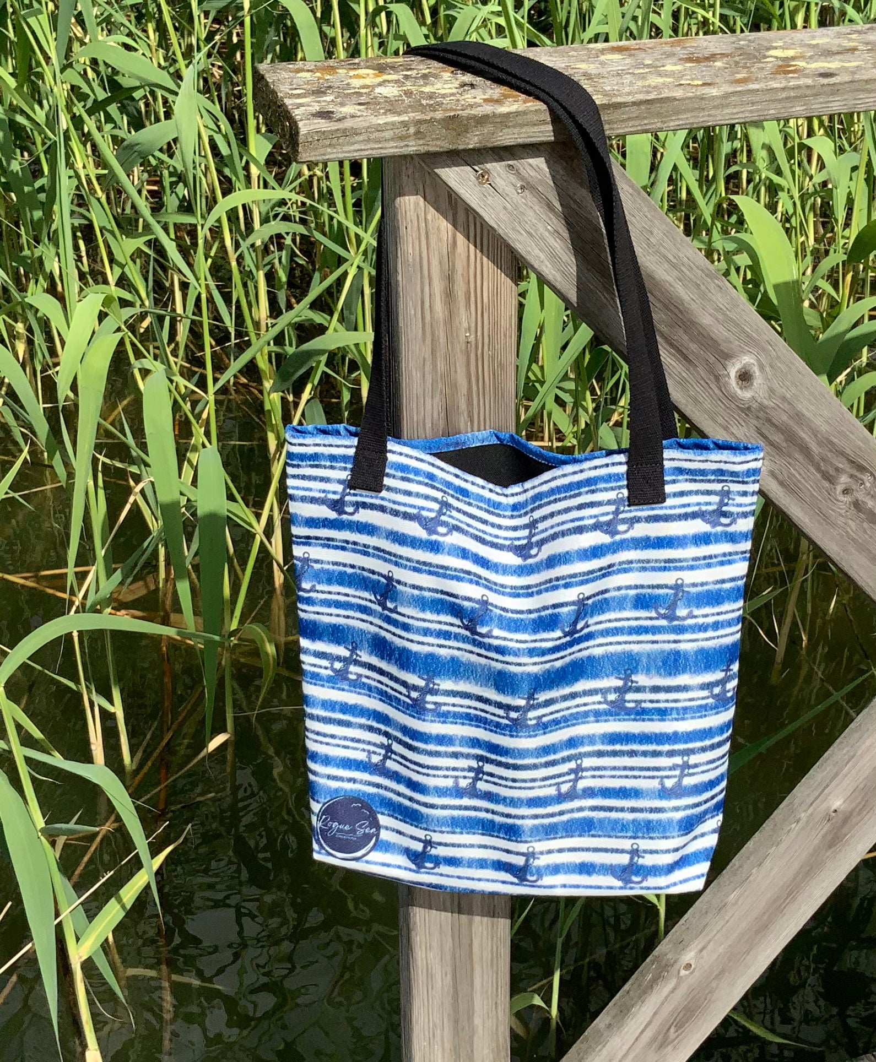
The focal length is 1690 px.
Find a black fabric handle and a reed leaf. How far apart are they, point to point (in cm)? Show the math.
Black fabric handle: at (621, 258), depth ≈ 123.2 cm
Reed leaf: at (167, 481), depth ≈ 175.7 cm
Offset across the image ≈ 44.1 cm
Depth offset = 175.7 − 123.2 = 52.5 cm
Straight-line distance = √(offset across the image² + depth offset²) = √(44.1² + 52.5²) = 68.6 cm
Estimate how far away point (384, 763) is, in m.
1.406
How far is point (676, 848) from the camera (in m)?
1.399
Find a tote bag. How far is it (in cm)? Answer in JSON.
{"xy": [523, 617], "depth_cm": 131.4}
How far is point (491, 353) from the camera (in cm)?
132.6
